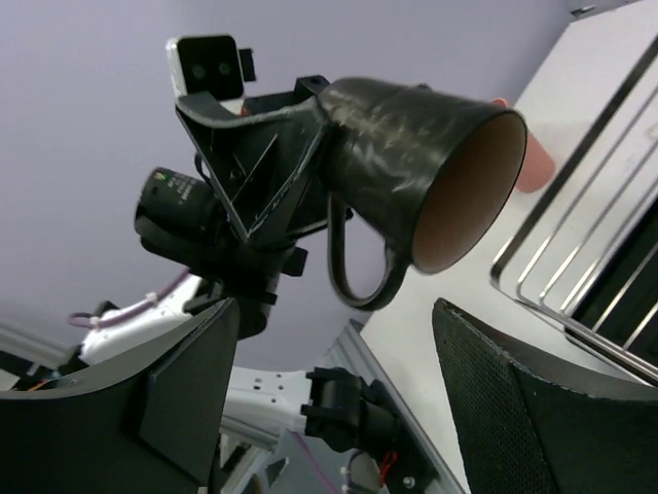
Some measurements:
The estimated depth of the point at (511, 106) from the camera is 791 millimeters.
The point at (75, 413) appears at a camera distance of 63 millimeters.
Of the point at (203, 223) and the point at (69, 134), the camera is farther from the point at (69, 134).
